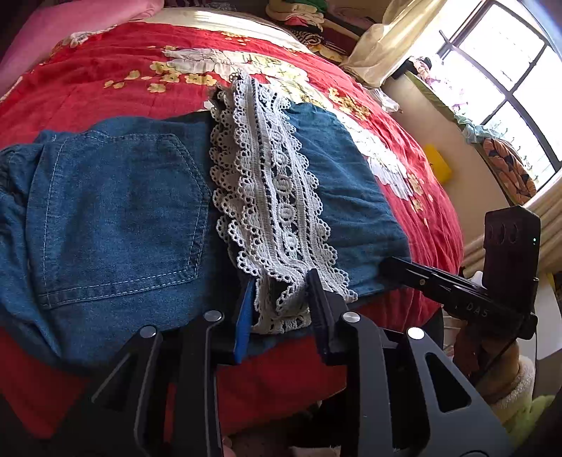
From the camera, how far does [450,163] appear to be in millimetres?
1158

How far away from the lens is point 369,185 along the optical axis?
0.208 m

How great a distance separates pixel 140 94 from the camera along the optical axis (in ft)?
0.552

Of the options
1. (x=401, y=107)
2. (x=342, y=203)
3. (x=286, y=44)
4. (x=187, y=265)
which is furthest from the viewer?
(x=401, y=107)

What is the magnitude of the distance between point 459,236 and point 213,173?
0.464 m

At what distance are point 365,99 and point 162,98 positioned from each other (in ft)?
1.553

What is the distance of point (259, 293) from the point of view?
0.352ft

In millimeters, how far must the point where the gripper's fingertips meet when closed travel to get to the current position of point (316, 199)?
66

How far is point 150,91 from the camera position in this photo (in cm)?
17.6

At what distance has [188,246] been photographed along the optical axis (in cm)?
10.8

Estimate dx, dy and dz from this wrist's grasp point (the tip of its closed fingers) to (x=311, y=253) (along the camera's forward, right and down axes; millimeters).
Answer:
(8, 20, -16)

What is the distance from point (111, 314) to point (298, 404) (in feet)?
0.466

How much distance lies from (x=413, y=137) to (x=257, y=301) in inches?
71.35

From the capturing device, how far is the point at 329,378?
0.452ft

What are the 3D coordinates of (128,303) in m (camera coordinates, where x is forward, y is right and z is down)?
(0.075, -0.069, 0.036)

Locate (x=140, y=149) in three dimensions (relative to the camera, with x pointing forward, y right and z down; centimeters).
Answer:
(10.9, -8.7, -4.7)

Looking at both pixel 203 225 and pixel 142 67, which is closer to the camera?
pixel 203 225

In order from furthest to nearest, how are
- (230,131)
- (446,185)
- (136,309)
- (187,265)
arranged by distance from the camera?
1. (446,185)
2. (230,131)
3. (187,265)
4. (136,309)

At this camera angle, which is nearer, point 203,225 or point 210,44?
point 203,225

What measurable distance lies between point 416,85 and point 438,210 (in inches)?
67.10

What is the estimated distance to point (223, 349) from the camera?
0.064 m

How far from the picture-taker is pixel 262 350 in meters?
0.114

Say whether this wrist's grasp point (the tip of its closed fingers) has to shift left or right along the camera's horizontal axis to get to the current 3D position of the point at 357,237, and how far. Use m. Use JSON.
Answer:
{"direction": "right", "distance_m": 0.062}

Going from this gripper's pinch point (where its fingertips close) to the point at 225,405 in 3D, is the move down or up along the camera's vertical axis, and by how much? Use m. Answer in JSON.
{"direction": "down", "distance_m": 0.080}

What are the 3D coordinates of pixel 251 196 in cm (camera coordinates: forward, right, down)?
(12.8, -1.7, -1.7)

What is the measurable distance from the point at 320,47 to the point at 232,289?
1.793 metres
